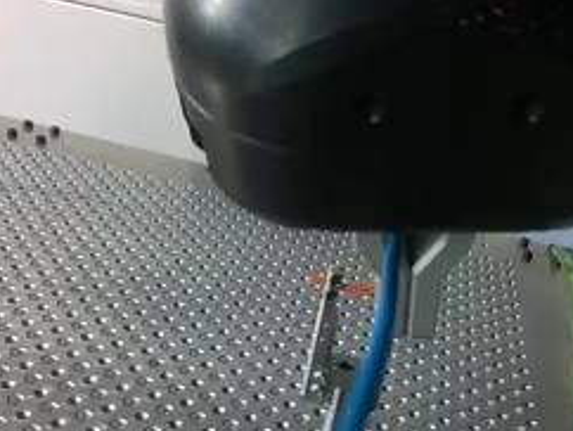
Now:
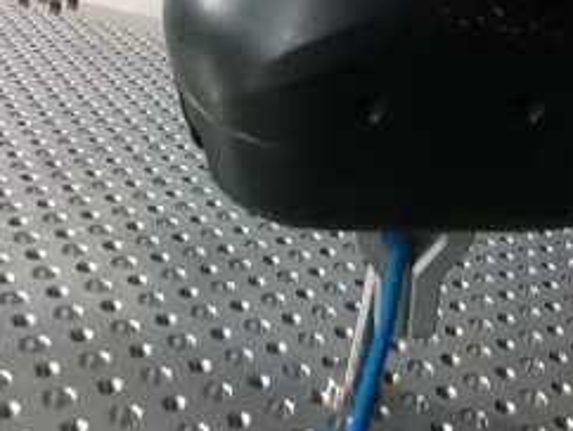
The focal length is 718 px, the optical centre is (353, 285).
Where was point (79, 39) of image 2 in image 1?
[68, 185]
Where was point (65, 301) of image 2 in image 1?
out of view
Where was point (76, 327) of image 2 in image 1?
out of view
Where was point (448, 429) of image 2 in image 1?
out of view
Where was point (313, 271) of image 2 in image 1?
out of view
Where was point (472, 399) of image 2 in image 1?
out of view
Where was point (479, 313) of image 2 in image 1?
out of view
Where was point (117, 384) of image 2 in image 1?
out of view
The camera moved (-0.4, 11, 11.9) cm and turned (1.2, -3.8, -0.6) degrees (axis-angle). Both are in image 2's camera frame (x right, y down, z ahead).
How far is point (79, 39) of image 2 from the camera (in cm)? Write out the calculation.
Same point in image 1: (68, 185)
Lens distortion: small
Without the rotation = (68, 185) rotated by (-1.2, 3.8, 0.6) degrees = (123, 200)
Parallax in y = 200 − 39 = 161 px
Pixels from centre = 200 − 285 = -85 px
Depth = (focal length × move down − pixels from centre × move ahead) ÷ parallax = (718 × 11 − (-85) × 11.9) ÷ 161 = (7898 − (-1011.5)) ÷ 161 = 8909.5 ÷ 161 = 55.3 cm
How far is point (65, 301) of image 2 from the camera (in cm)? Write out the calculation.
Same point in image 1: out of view, so can't triangulate
Depth by eye ≈ 24.9 cm
